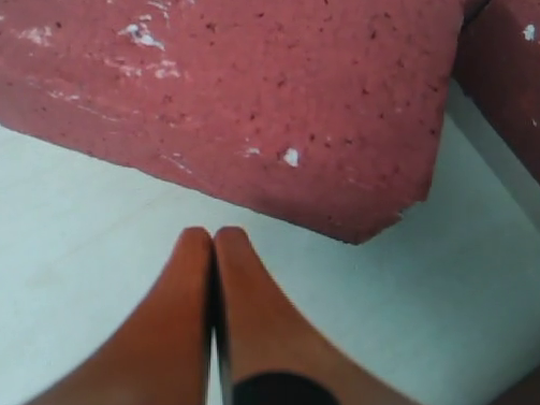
**distance from fingertips to the brick seen at [249, 51]? [millimetres]**
Looks like 53 mm.

